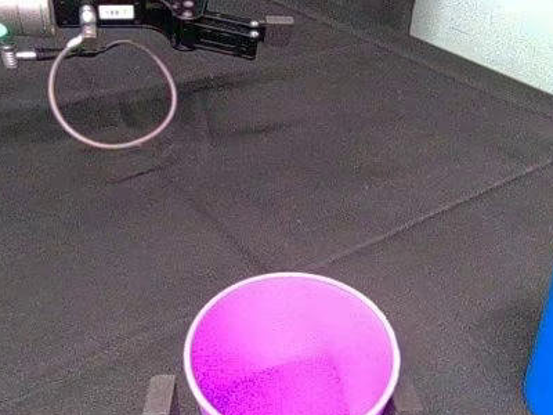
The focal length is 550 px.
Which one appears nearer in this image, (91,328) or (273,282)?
(273,282)

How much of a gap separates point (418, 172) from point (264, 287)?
0.242 m

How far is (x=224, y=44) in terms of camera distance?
13.46 inches

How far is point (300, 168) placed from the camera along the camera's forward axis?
0.398 metres

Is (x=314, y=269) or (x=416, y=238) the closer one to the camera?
(x=314, y=269)

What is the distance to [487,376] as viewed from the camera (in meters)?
0.255

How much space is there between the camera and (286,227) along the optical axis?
34.1 centimetres

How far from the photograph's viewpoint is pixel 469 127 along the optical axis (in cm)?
45.3

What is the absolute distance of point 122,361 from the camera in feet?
0.834

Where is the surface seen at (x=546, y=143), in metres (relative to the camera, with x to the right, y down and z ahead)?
(0.209, -0.050, 0.435)

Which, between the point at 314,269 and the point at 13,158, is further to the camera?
the point at 13,158

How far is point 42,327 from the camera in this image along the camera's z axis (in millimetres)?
269

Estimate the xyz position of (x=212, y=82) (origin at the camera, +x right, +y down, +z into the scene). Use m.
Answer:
(-0.061, -0.119, 0.517)

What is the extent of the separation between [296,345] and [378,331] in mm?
38

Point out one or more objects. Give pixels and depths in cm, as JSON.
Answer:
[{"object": "cup", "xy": [291, 383], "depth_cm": 20.8}]

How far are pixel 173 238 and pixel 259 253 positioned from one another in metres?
0.054

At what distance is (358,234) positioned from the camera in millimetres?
338

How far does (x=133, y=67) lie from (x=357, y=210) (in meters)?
0.306
